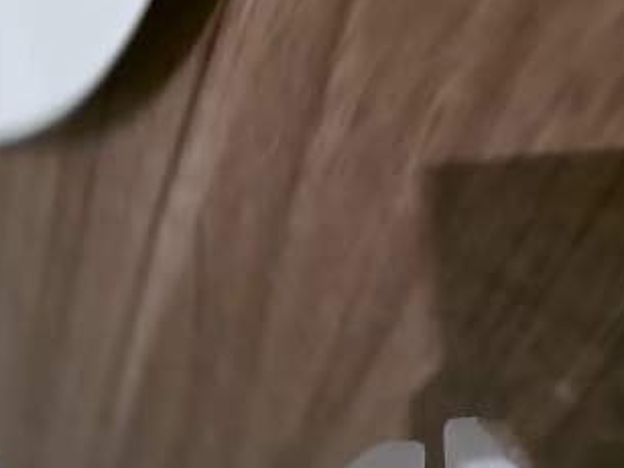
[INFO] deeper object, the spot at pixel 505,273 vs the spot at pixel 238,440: The spot at pixel 238,440.
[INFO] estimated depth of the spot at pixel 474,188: 150 mm.
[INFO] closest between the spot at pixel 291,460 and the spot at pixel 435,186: The spot at pixel 435,186.
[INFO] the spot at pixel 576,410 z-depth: 151 mm.
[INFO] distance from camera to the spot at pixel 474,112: 145 mm.
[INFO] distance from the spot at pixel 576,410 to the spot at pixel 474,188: 52 mm.
